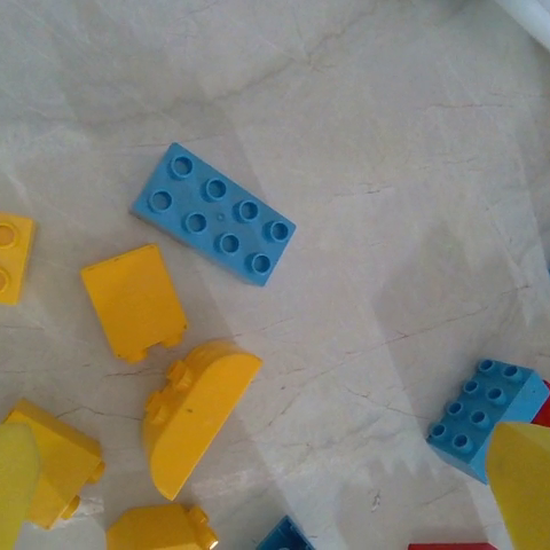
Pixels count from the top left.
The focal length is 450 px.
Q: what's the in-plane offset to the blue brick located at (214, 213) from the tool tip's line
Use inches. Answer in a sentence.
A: Shift 0.7 in to the left and 0.6 in up.
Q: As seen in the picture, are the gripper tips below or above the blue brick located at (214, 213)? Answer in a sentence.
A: The gripper tips appear below the blue brick located at (214, 213) in the picture.
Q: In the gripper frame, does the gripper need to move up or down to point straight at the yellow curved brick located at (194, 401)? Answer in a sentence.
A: To aim directly at the yellow curved brick located at (194, 401), the end effector must shift, in its own frame, down.
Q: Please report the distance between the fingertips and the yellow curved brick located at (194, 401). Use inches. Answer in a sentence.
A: I'd put it at 3.3 in.
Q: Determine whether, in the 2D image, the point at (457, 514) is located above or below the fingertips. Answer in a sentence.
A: In the 2D image, the point at (457, 514) is below the fingertips.
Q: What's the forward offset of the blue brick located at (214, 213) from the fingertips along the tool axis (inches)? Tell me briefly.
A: Looks like 4.3 in.
